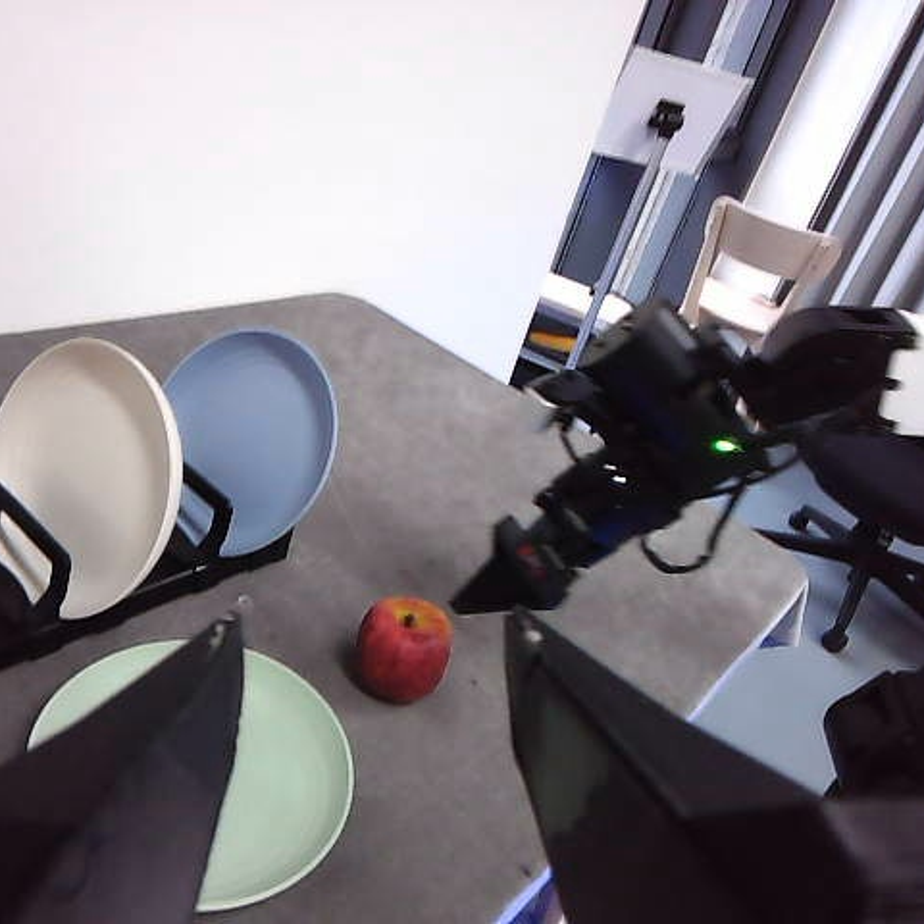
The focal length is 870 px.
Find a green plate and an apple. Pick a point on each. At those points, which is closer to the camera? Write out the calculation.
Green plate: pixel (295, 790), depth ~ 56.8 cm
Apple: pixel (405, 649), depth ~ 62.7 cm
Depths: 56.8 < 62.7
Answer: green plate
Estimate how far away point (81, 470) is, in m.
0.657
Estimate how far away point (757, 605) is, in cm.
88.1
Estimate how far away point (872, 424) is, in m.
0.484
